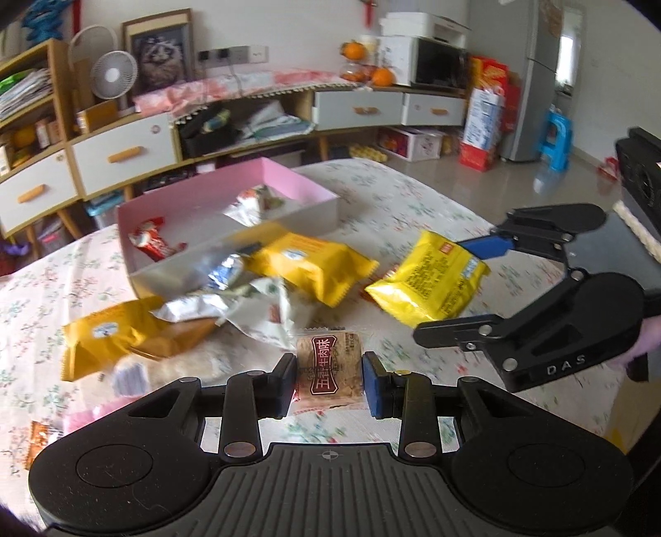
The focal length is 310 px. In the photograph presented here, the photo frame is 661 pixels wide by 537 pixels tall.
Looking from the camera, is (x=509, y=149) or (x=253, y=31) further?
(x=509, y=149)

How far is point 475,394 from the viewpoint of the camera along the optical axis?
83 millimetres

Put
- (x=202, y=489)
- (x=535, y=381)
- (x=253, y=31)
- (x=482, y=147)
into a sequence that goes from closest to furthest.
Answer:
(x=202, y=489) → (x=535, y=381) → (x=253, y=31) → (x=482, y=147)

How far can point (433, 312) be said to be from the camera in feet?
0.581

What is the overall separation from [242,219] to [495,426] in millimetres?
345

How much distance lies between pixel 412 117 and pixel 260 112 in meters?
0.736

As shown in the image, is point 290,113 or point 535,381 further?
point 290,113

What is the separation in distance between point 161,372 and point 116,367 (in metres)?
0.039

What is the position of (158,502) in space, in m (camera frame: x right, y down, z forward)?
(-0.032, 0.040, 0.039)

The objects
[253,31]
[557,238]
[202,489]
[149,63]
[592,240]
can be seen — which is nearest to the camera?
[202,489]

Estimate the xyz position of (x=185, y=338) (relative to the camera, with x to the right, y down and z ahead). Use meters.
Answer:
(-0.110, 0.039, 0.212)

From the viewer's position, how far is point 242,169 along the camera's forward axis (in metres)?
0.455

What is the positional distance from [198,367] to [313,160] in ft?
4.346

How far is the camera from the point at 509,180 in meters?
1.479

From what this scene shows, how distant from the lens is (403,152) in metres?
1.513

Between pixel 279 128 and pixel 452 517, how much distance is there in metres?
1.230

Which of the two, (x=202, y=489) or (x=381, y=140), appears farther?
(x=381, y=140)

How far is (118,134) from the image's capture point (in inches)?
29.22

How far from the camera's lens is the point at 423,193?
482 millimetres

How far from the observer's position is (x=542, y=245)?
17.8 centimetres

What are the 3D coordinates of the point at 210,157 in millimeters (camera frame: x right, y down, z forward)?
(-443, -466, 993)

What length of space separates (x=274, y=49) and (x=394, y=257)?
4.263ft

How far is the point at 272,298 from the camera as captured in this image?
0.741 feet
